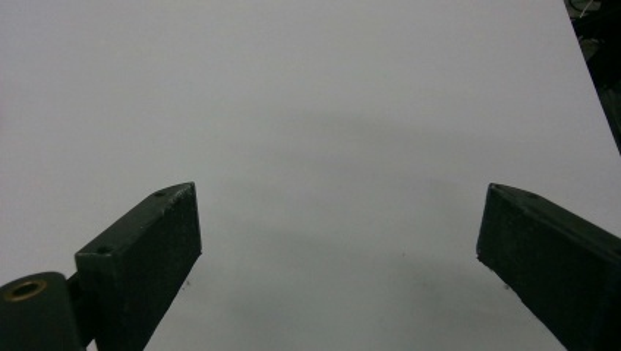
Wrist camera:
Query: If you stretched a string from pixel (x=59, y=78) straight to pixel (x=104, y=218), how long would it be?
A: 112 mm
B: 60 mm
Result: A
Query: In the actual world, pixel (x=97, y=233) is how far from pixel (x=71, y=51)?
A: 74 mm
B: 271 mm
C: 141 mm
Result: C
Query: How far would I have to move to get from pixel (x=69, y=187) to pixel (x=434, y=281) in a straight line?
A: 82 mm
B: 162 mm
Result: B
